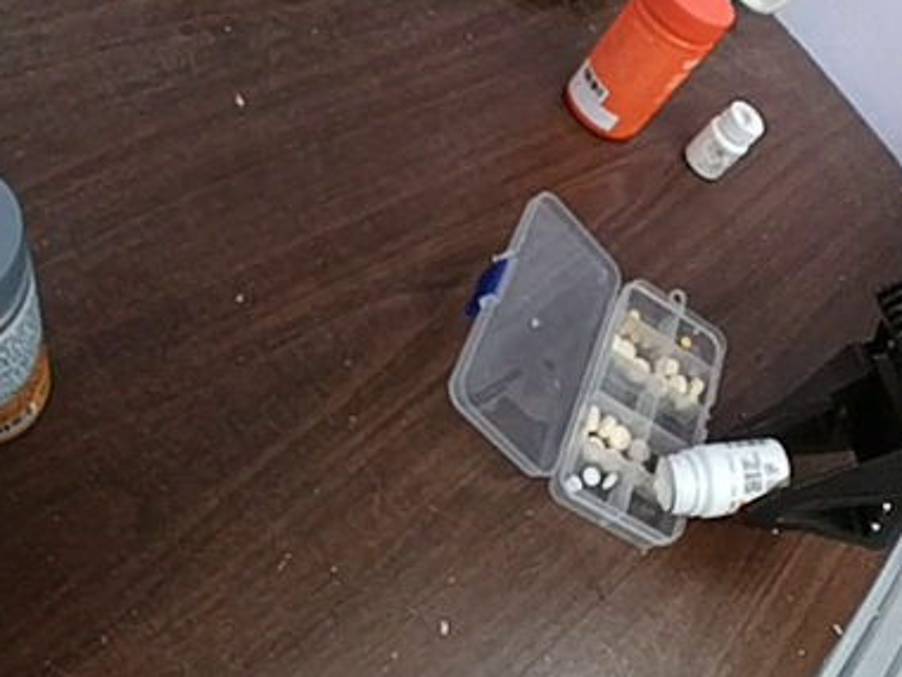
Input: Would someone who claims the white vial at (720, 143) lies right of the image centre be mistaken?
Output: No.
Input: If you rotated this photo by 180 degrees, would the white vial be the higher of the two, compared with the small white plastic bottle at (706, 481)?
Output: No.
